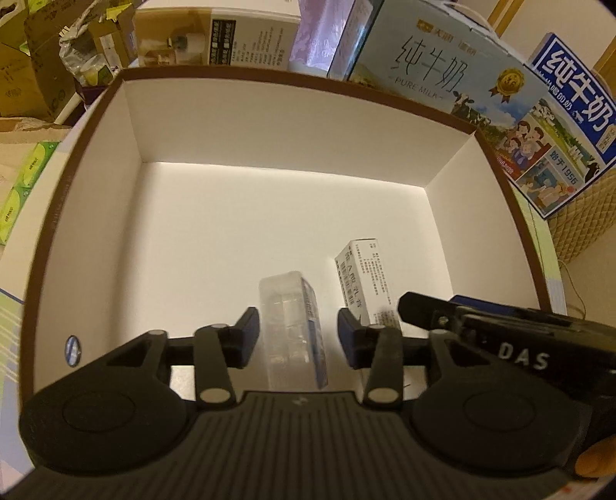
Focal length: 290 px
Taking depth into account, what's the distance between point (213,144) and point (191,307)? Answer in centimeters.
~15.1 centimeters

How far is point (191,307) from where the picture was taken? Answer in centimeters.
~21.9 centimeters

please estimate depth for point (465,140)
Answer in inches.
~10.2 inches

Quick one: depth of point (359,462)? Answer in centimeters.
~4.1 centimeters

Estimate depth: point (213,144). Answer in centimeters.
~25.3 centimeters

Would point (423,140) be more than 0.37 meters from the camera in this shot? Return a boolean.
false

